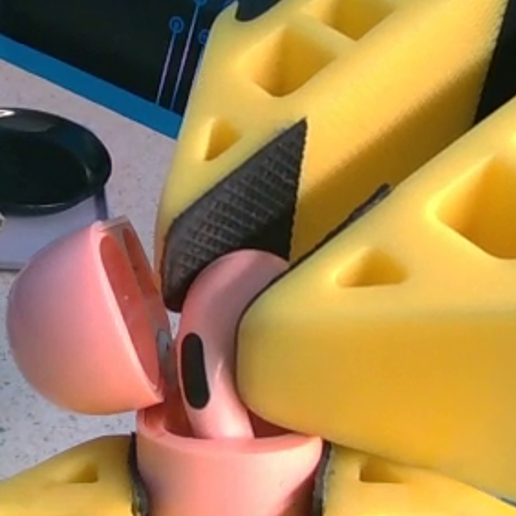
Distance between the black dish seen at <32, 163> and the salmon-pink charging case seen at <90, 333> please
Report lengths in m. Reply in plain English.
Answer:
The Euclidean distance from the black dish seen at <32, 163> to the salmon-pink charging case seen at <90, 333> measures 0.565 m.
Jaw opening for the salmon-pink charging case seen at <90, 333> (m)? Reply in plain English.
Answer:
The breadth of the salmon-pink charging case seen at <90, 333> is about 0.018 m.
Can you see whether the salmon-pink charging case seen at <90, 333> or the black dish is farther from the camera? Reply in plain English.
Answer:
Seen from the camera, of the salmon-pink charging case seen at <90, 333> and the black dish the further one is the black dish.
